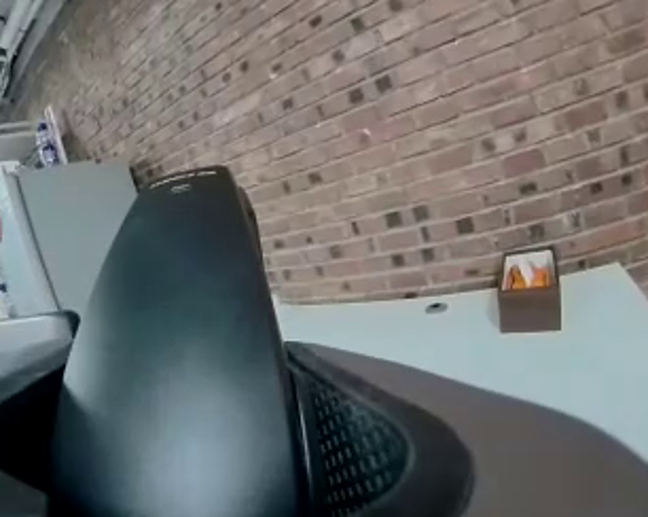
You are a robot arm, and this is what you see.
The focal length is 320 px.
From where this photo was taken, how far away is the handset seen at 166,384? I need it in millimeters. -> 78
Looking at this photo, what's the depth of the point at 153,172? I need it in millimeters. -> 1203
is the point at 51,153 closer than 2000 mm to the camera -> yep
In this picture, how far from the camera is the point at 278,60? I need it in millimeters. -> 861
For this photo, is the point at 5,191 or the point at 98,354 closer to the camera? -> point at 98,354
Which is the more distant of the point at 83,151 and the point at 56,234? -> point at 83,151
